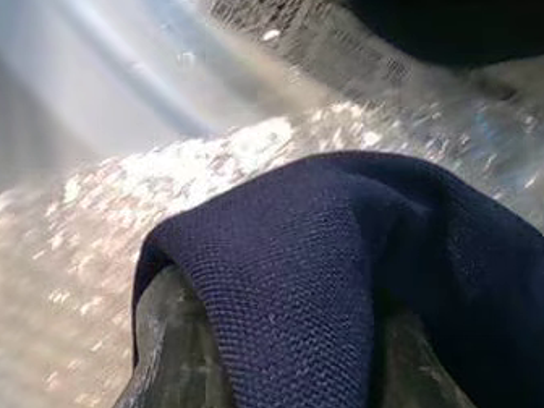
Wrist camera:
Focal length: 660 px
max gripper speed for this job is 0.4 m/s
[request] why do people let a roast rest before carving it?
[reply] so it keeps more of its juices
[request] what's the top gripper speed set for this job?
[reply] 0.4 m/s
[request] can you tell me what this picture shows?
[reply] a close-up of dark navy fabric draped at the gripper's fingers, with a shiny, sunlit, speckled surface behind it.
[request] Looking at this photo, what's the depth of the cloth at (368,255) (centimetres)?
[reply] The camera is separated from the cloth at (368,255) by 8.2 centimetres.
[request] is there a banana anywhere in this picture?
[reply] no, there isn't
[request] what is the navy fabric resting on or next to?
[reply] it's draped over and between the dark gripper fingers at the bottom of the view.
